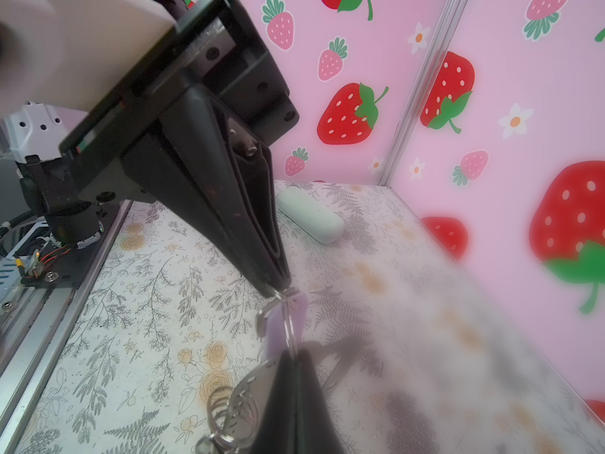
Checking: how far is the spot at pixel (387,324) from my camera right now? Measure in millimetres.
432 mm
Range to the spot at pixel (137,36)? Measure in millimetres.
86 mm
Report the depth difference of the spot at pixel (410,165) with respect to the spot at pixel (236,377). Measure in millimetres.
468 mm
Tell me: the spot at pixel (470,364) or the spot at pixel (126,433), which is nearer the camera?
the spot at pixel (126,433)
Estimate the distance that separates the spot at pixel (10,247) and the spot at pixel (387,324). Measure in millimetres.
622 mm
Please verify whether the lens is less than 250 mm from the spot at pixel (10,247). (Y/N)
N
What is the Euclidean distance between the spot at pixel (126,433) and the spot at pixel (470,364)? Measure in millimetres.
467 mm
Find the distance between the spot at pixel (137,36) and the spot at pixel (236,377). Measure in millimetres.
340 mm
